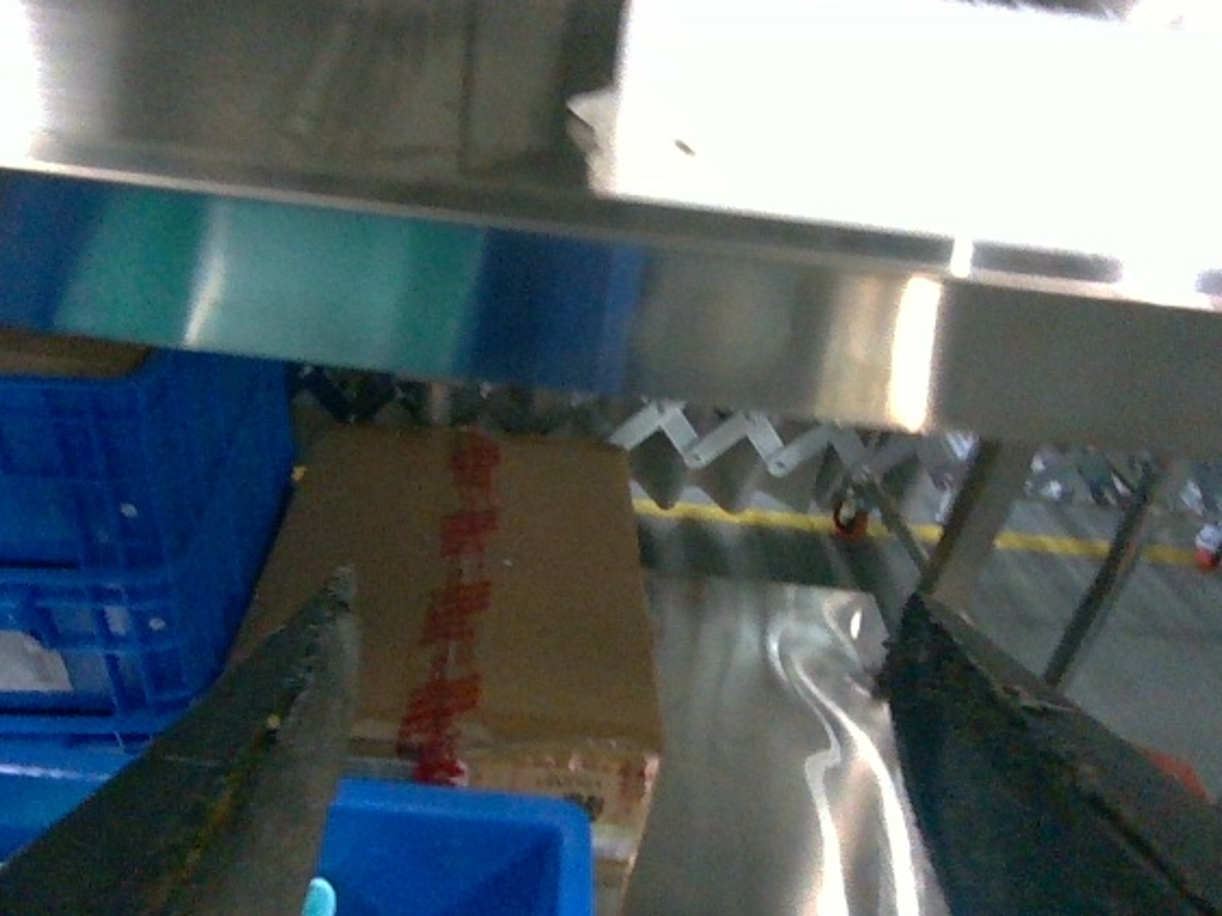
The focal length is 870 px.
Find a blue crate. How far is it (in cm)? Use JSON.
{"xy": [100, 650], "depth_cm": 62.3}
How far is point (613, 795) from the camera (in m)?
0.715
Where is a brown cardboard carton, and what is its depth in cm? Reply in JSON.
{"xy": [491, 548], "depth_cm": 91.0}
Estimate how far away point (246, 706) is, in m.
0.074
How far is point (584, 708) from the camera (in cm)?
75.1
